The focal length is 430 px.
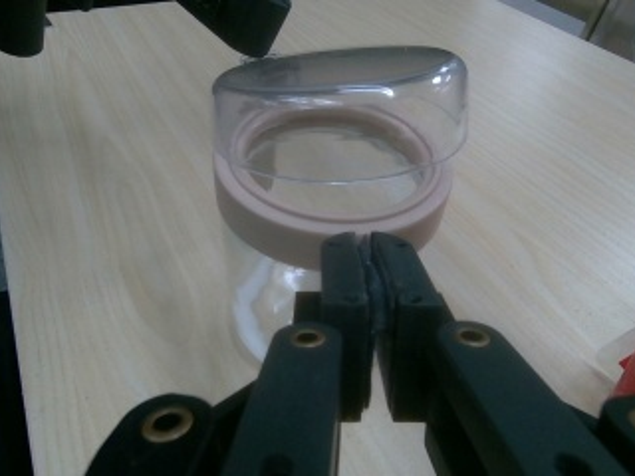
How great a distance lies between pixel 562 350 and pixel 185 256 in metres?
0.195

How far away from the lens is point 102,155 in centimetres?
28.6

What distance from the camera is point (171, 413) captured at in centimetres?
5.7

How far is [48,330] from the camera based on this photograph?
0.194m

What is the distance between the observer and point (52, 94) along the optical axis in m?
0.336

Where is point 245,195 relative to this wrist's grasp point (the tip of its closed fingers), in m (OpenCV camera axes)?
(-0.031, -0.019, 0.014)

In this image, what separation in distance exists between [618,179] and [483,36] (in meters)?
0.265

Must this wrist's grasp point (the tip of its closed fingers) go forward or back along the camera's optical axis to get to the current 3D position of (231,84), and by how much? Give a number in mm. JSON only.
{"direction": "forward", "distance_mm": 40}

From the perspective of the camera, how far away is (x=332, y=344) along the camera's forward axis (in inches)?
2.64

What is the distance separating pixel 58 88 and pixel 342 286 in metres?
0.360

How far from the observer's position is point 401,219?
122 millimetres

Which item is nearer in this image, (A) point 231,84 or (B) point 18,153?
(A) point 231,84

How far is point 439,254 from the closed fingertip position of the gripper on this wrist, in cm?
14.6

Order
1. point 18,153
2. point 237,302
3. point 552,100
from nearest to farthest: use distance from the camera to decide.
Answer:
point 237,302, point 18,153, point 552,100

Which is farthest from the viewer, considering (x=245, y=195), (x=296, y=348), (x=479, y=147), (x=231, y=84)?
(x=479, y=147)

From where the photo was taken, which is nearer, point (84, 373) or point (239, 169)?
point (239, 169)

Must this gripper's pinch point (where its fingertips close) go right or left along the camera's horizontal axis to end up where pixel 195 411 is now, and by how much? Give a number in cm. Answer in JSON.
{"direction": "left", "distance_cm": 2.6}

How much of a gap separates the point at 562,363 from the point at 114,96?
1.158 feet

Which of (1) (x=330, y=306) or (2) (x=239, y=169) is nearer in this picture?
(1) (x=330, y=306)

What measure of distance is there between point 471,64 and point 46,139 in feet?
1.268

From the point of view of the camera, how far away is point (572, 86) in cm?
42.1

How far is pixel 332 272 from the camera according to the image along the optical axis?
0.085 metres

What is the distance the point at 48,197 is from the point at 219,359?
154 millimetres

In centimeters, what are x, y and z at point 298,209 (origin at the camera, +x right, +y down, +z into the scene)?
(-0.5, -0.8, 12.1)

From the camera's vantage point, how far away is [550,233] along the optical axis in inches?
10.47

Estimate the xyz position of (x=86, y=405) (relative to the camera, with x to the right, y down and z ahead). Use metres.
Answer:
(-0.092, 0.067, 0.172)

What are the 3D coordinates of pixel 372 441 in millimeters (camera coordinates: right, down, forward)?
(22, 80, 170)
